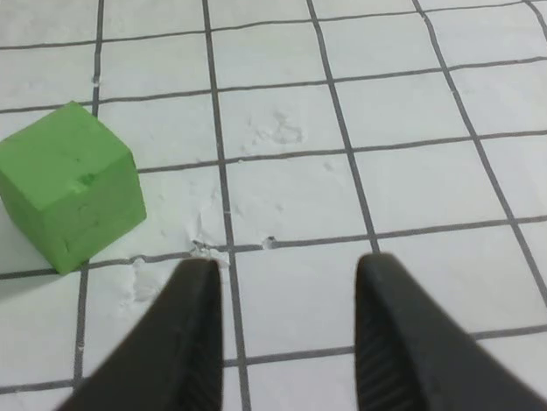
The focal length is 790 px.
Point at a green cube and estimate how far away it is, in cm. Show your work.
Position in the image: (60, 164)
Edges: (32, 124), (108, 244)
Apparent size = √((108 - 32)² + (244 - 124)²) = 142 px
Actual size ≈ 4.6 cm
Depth = focal length · actual size / apparent size = 790 · 4.6 / 142 = 25.6 cm
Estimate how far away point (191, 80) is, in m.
0.323
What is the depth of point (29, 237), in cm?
26.1
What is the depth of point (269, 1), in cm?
36.2
